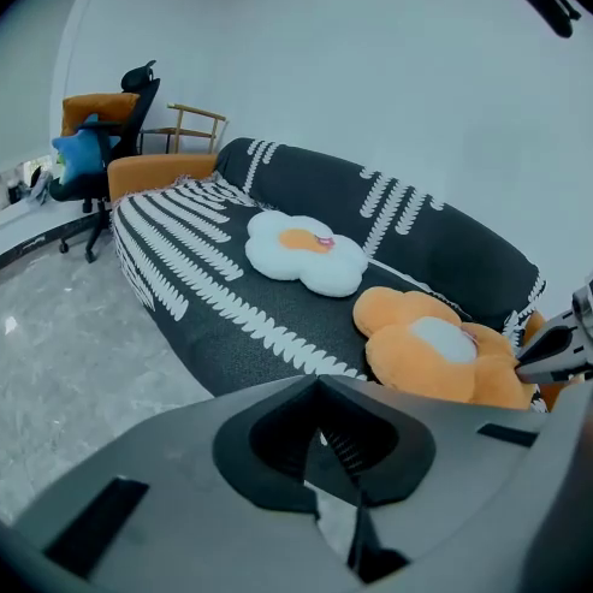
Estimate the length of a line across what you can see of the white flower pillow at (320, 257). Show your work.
Physical size ≈ 26.5 cm
Opposite edges: (249, 235), (363, 271)
Size in pixels = √((363 - 249)² + (271 - 235)²) = 120 px
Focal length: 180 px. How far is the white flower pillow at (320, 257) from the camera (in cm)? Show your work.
Depth = focal length × physical size / size in pixels = 180 × 26.5 / 120 = 39.8 cm
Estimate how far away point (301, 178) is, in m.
0.661
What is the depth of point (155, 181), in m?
0.577
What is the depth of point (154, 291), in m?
0.305
